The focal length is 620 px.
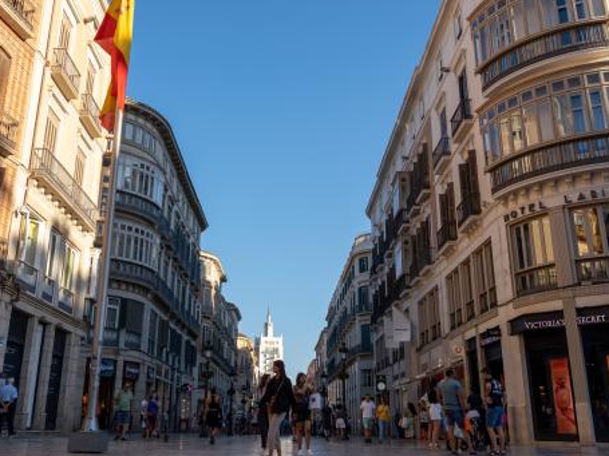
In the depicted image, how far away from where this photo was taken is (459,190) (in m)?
26.2

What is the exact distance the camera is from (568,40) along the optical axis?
67.0 ft

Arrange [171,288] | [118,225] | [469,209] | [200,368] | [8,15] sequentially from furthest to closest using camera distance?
[200,368] > [171,288] > [118,225] > [469,209] > [8,15]

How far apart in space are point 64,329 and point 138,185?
47.2 ft

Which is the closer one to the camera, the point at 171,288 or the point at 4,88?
the point at 4,88

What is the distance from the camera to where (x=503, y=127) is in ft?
71.6

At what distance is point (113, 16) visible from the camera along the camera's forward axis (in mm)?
14625

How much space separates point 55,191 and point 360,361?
143 feet

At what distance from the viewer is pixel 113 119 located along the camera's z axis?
14740 millimetres

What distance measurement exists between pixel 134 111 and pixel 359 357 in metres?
33.9

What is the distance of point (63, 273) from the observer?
80.3ft

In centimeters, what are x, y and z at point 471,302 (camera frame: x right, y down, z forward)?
(657, 295, 2486)

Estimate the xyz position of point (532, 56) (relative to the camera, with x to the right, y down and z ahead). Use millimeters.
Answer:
(7505, -5661, 20987)

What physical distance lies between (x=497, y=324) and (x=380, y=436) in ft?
25.8

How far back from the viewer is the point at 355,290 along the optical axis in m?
64.9

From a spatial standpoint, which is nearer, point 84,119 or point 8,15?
point 8,15

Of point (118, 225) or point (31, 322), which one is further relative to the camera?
point (118, 225)

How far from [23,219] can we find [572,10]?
19.3 meters

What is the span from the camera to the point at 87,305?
28.6 metres

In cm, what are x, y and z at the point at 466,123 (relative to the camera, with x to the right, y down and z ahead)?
(635, -410, 2482)

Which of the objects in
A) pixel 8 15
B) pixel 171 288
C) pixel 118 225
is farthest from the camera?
pixel 171 288

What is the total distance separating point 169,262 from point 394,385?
17.4 metres

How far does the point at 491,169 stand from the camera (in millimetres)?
21911
